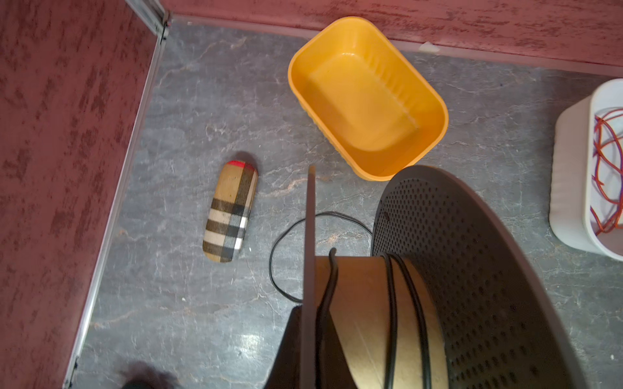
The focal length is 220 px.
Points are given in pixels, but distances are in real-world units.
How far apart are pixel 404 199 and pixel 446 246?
0.04 metres

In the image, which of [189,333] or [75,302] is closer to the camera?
[189,333]

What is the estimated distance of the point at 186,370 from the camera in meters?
0.36

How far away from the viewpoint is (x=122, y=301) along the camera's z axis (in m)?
0.38

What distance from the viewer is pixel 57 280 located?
0.38 m

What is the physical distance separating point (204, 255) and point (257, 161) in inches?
7.11

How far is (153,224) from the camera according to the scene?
0.40m

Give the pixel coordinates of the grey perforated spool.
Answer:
[472, 286]

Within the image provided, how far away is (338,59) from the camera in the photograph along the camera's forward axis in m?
0.41

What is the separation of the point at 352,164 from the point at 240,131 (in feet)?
0.72

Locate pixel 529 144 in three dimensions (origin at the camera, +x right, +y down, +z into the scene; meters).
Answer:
(0.379, -0.078, 0.377)

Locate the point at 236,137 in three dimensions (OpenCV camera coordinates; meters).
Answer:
(-0.135, -0.097, 0.408)

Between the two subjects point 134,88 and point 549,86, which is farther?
point 134,88

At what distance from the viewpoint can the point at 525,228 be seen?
0.36 m

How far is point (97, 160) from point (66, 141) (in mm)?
58

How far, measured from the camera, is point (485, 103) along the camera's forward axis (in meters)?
0.39

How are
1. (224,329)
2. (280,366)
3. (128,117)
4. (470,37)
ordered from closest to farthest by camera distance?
(280,366) < (224,329) < (470,37) < (128,117)

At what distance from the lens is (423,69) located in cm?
40.5
